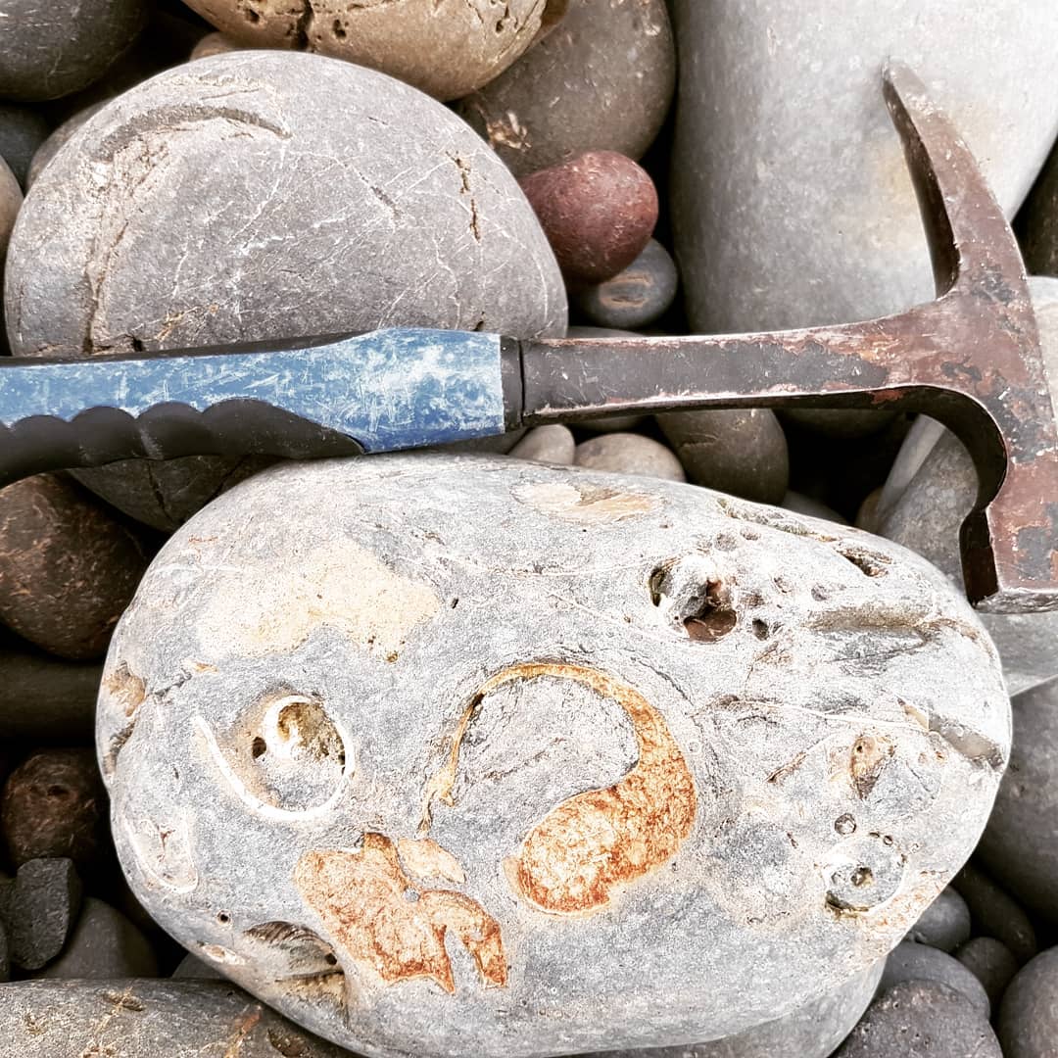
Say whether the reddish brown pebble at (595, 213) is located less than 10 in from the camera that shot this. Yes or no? No
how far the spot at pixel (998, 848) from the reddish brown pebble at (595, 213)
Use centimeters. Roughly 25.3 cm
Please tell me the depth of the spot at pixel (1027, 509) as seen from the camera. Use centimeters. Roughly 42.0 cm
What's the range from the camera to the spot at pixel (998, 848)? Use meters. Roughly 0.490 m
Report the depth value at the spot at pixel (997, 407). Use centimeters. Roughly 42.5 cm
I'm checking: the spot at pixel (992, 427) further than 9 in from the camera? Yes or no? Yes
